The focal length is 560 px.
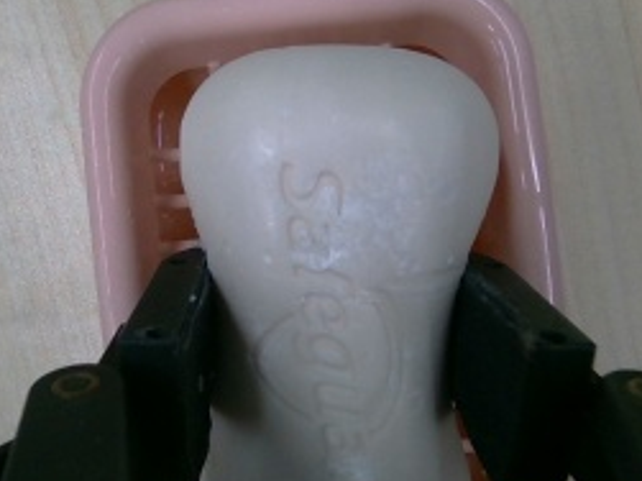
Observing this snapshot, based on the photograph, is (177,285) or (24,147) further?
(24,147)

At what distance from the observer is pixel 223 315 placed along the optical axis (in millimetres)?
78

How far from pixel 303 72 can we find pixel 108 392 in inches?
1.84

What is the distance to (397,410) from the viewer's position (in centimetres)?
7.3

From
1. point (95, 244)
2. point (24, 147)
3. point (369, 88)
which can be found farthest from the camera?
point (24, 147)

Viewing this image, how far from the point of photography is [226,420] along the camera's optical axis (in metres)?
0.08

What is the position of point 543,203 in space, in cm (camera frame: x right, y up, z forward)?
(4.1, 0.7, 10.7)

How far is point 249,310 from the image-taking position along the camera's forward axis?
7.3 cm

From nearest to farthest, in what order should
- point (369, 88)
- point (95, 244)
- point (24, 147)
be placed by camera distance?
point (369, 88) → point (95, 244) → point (24, 147)

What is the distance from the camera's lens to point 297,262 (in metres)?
0.07

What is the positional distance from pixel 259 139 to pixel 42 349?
93mm

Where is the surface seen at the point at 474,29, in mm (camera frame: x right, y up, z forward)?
(28, 39, 106)

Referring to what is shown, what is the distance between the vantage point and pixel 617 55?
14.2cm

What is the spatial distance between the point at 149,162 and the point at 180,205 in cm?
1.0

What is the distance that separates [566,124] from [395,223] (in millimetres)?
90

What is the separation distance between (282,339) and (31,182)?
91 millimetres

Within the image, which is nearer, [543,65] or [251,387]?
[251,387]

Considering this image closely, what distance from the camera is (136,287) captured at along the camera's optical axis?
0.323 feet

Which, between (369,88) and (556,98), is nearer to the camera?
(369,88)

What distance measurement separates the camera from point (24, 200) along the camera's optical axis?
0.424ft

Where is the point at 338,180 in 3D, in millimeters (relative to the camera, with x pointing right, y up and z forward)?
(2, 7, 69)

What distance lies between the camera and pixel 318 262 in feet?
0.23

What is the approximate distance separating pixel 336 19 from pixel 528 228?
0.173 ft
